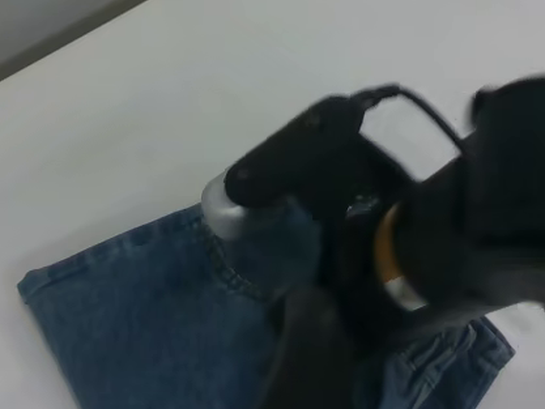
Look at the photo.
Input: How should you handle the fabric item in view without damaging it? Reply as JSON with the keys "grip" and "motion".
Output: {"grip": "pinch a fold or edge of the cloth gently but firmly", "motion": "lift slowly so it doesn't snag or bunch up"}
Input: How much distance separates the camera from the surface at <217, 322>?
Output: 50.8 cm.
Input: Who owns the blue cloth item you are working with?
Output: Can't tell from the photo.
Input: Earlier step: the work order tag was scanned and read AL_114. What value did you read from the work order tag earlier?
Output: AL_114
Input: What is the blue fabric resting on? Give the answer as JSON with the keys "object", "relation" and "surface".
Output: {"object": "blue fabric", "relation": "on", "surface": "white surface"}
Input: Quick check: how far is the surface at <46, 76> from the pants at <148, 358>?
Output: 24.0 cm.
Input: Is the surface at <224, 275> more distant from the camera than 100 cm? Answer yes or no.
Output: No.
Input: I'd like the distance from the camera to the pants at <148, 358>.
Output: 49.4 cm.
